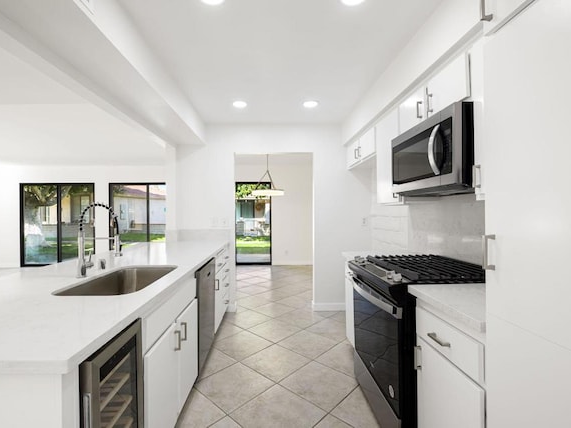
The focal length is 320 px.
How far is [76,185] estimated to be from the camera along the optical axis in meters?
7.74

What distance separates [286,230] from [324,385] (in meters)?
5.52

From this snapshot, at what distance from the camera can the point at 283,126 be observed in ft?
13.4

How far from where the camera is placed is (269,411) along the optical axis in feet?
6.54

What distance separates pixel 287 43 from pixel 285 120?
178 centimetres

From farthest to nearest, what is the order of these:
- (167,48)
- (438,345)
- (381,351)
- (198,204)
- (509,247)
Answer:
1. (198,204)
2. (167,48)
3. (381,351)
4. (438,345)
5. (509,247)

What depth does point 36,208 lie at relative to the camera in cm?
779

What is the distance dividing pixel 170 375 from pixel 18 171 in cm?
876

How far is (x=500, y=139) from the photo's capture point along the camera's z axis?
3.26 ft

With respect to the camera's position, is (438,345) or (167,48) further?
(167,48)

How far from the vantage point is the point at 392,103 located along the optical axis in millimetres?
2531

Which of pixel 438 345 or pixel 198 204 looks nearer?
pixel 438 345

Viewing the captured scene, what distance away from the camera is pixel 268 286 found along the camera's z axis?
5418 millimetres

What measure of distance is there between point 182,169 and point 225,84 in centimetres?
154

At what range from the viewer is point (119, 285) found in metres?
2.16

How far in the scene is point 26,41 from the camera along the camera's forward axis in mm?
1450

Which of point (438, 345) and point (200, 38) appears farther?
point (200, 38)

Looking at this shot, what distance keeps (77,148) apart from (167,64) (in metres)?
4.41

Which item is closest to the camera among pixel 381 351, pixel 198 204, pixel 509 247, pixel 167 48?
pixel 509 247

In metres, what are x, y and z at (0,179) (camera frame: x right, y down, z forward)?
(-7.11, -0.86, 7.59)

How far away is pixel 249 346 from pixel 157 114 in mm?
2287

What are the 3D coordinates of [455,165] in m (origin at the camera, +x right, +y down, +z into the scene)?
(0.76, -0.22, 1.46)

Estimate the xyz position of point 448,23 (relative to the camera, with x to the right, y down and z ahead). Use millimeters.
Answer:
(848, -994, 1683)
